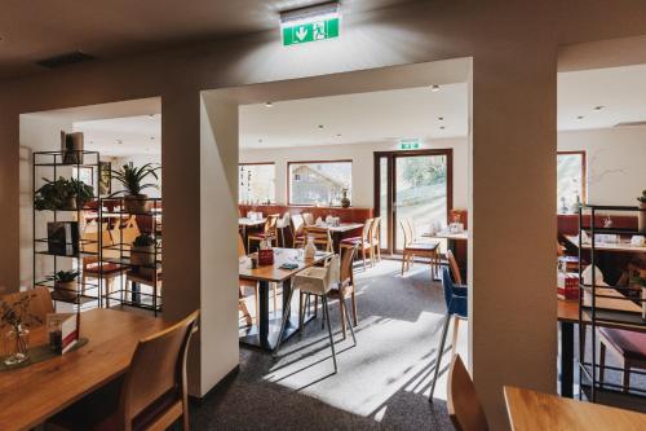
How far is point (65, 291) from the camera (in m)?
2.730
